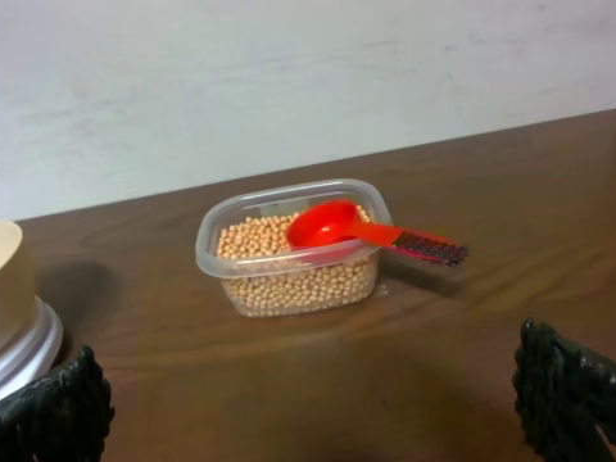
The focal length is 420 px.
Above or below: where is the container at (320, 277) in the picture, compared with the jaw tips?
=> Above
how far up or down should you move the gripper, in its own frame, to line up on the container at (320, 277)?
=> Down 9.7 centimeters
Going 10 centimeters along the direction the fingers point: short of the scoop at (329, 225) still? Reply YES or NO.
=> YES
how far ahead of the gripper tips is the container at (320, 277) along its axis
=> Approx. 20.5 centimeters
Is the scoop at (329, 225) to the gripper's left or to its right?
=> Right
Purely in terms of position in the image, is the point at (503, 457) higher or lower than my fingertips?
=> Lower
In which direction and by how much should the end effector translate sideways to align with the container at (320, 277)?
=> Right 1.6 centimeters
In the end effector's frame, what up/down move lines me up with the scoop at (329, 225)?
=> Down 6.7 centimeters
